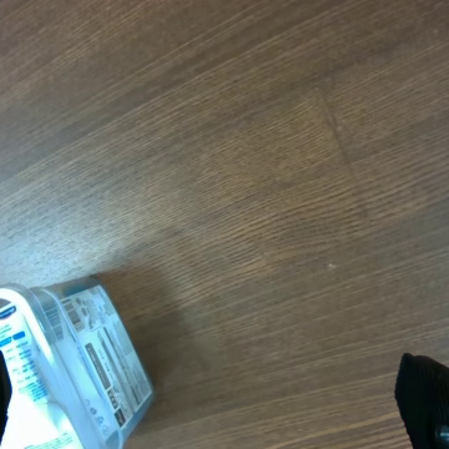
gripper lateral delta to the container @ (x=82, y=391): left by 7.7 centimetres
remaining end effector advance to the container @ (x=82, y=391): 10.2 centimetres
